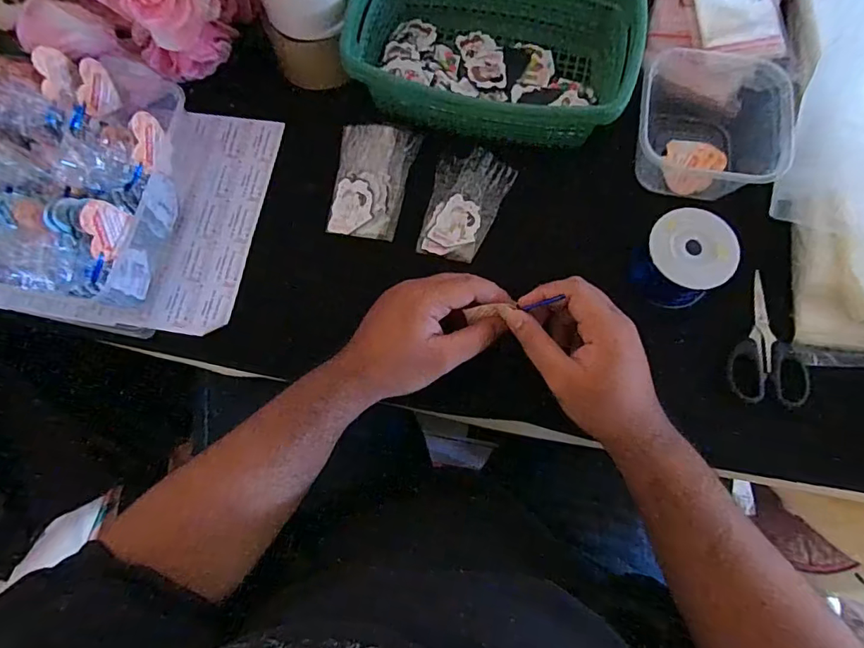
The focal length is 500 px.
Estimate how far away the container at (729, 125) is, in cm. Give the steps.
Edge pixels: (638, 124), (794, 124)
Physical size ≈ 13.6 cm
Apparent size = 794 - 638 = 156 px
Depth = focal length × physical size / apparent size = 500 × 13.6 / 156 = 43.6 cm
